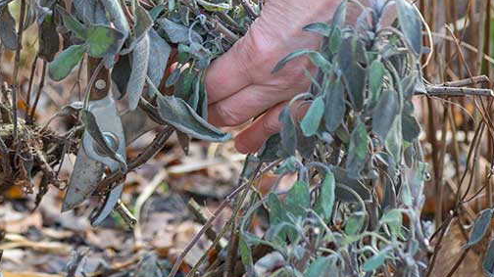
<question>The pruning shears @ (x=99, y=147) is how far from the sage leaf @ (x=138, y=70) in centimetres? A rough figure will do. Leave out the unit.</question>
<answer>4</answer>
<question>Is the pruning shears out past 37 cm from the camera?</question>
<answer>Yes</answer>
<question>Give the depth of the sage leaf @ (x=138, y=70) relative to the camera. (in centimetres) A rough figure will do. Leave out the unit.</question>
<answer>67</answer>
